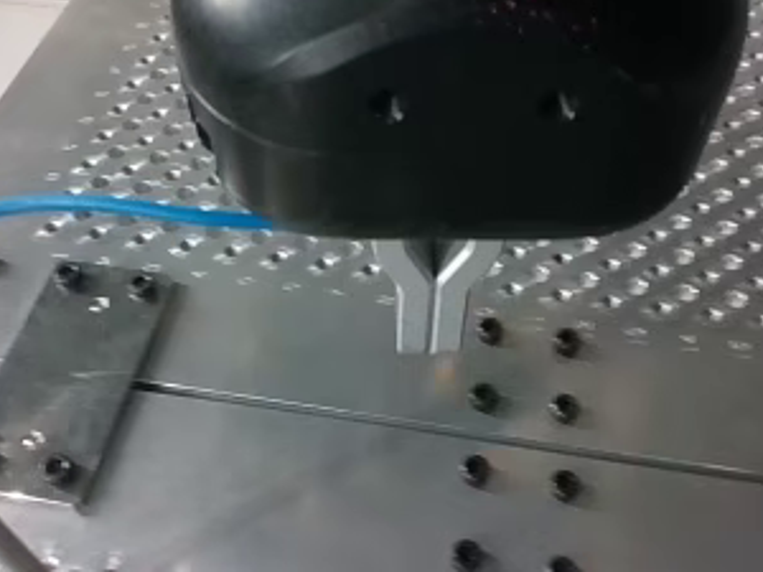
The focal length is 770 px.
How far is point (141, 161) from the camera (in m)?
0.366
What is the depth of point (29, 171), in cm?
36.0
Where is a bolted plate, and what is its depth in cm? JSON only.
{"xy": [80, 369], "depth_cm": 29.0}
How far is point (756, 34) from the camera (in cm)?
43.3
